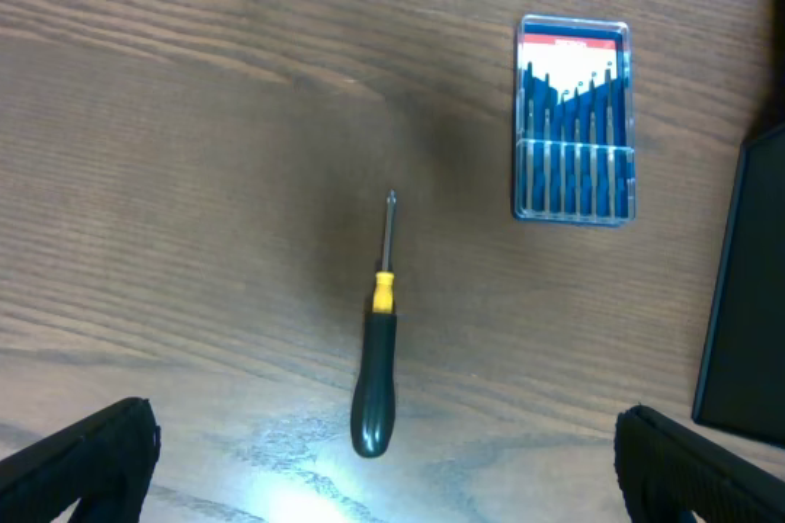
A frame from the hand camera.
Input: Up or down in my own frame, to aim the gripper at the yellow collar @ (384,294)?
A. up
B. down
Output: B
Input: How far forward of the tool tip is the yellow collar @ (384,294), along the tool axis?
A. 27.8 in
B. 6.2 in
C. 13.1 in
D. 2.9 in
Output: B
